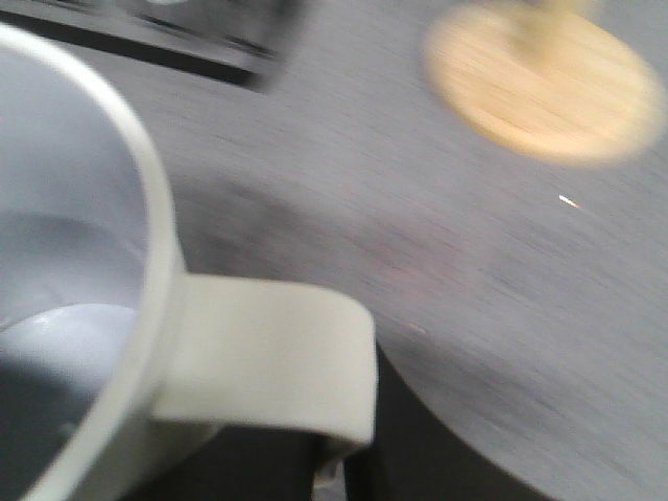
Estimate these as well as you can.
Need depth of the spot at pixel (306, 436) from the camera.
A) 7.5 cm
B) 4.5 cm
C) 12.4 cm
A
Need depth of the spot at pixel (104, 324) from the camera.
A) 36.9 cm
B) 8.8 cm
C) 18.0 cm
C
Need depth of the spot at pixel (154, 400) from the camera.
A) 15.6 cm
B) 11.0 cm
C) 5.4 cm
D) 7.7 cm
D
